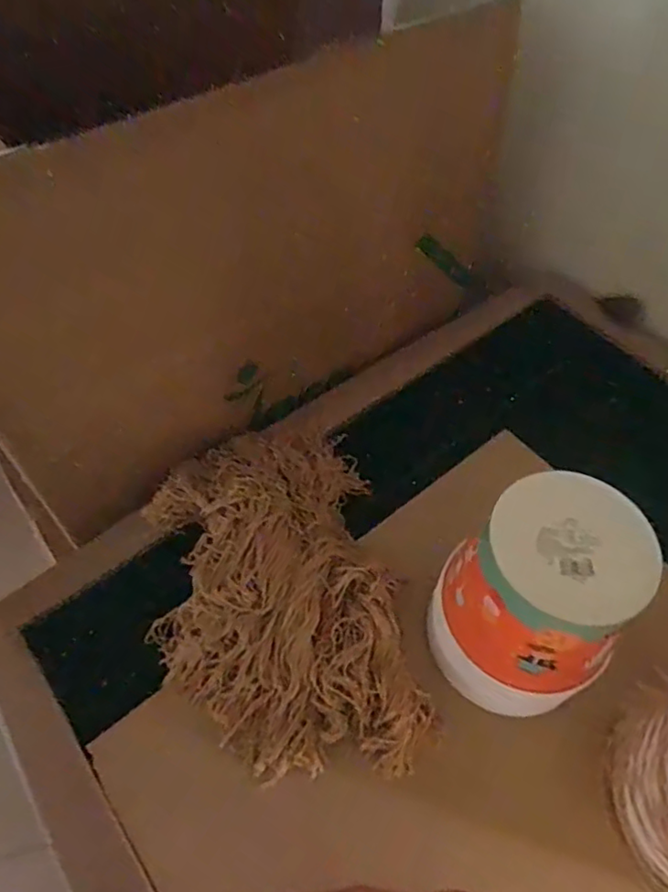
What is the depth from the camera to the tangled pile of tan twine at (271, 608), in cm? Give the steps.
Opposite edges: (273, 433), (273, 782)
True size across the line of sight ≈ 36.3 cm
Size in the image = 782 - 433 = 349 px
Focal length ≈ 610 px
Distance from the camera = focal length · true size / size in the image = 610 · 36.3 / 349 = 63.4 cm
